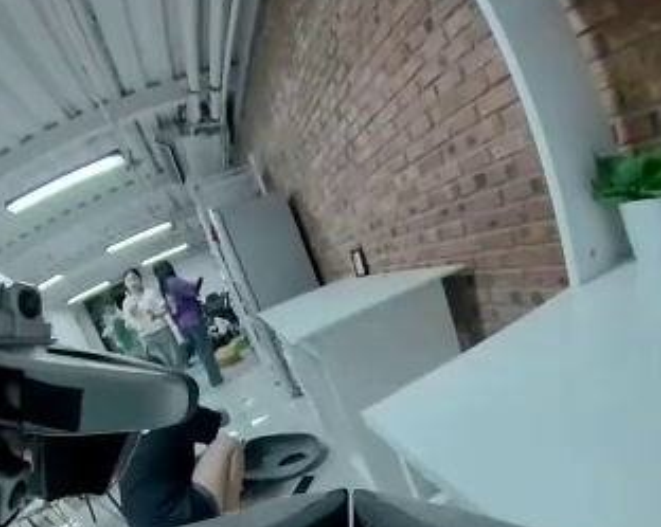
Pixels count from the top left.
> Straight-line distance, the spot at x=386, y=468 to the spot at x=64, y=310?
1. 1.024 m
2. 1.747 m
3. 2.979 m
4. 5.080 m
4.
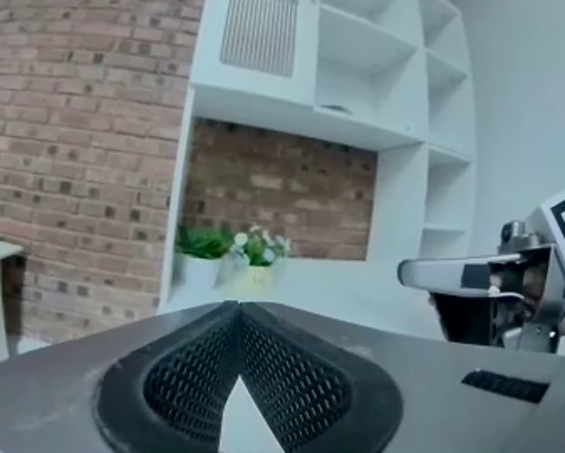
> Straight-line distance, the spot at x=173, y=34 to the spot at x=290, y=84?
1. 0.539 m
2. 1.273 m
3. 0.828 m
1.
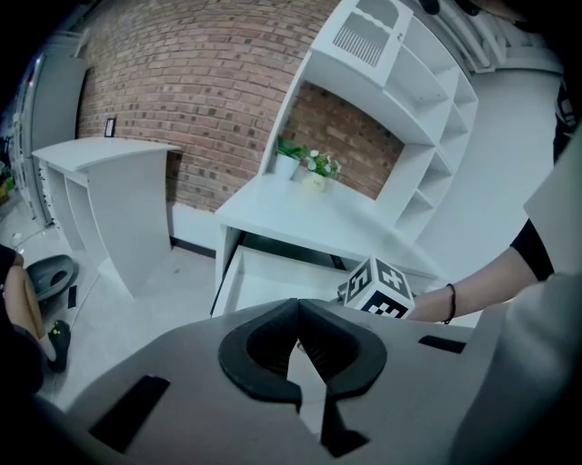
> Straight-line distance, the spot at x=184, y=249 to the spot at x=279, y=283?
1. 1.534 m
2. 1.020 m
2.
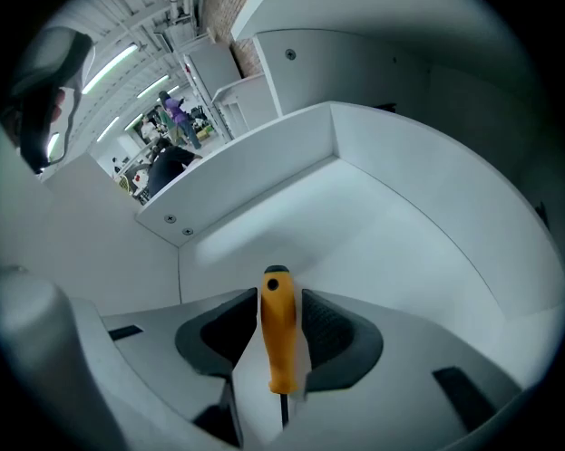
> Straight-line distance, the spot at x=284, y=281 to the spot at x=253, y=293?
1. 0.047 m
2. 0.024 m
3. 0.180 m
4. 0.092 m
2.
